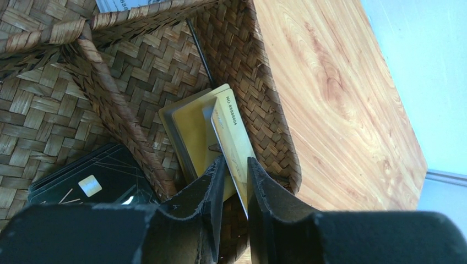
To come in line with the gripper, the brown wicker basket at column 115, row 60 has to travel across the image to the right.
If the robot picked up the brown wicker basket at column 115, row 60, it would carry it to the gold VIP card at column 226, row 119 by moving it to the right in the frame.
Looking at the image, the gold VIP card at column 226, row 119 is positioned relative to the brown wicker basket at column 115, row 60 in this vertical direction: down.
